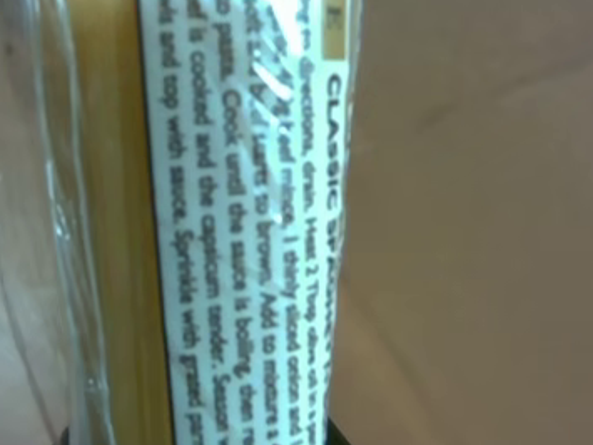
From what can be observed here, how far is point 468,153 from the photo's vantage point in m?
0.437

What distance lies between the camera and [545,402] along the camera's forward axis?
0.556 metres

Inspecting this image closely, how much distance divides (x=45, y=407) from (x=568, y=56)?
417 mm

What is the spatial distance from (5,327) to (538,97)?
39.7cm

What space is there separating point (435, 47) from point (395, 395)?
0.378 metres

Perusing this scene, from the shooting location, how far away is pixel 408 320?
59.0 centimetres

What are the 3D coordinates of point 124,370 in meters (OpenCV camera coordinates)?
(-0.019, 0.017, 0.059)

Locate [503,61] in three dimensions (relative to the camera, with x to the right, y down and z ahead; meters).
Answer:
(0.136, -0.108, 0.382)

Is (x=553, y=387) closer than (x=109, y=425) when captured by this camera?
No

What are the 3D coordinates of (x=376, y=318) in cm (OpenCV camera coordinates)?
(8.4, 10.4, 61.6)

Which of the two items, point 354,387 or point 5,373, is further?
point 354,387

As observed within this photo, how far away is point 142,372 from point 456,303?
0.511 metres

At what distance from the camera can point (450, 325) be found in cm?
56.1

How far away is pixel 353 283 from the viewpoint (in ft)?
1.977

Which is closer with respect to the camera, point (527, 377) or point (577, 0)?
point (577, 0)

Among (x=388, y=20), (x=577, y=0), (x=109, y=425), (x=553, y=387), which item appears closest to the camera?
(x=109, y=425)

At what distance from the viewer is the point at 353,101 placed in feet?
1.515

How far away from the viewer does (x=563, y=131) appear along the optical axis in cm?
39.2

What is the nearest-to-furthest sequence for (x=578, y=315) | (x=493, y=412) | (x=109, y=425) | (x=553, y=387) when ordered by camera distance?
(x=109, y=425), (x=578, y=315), (x=553, y=387), (x=493, y=412)

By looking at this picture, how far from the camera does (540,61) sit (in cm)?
37.1

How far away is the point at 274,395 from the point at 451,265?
0.474 meters

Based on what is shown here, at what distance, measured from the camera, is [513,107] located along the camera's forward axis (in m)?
0.399

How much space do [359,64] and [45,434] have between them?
0.363 m
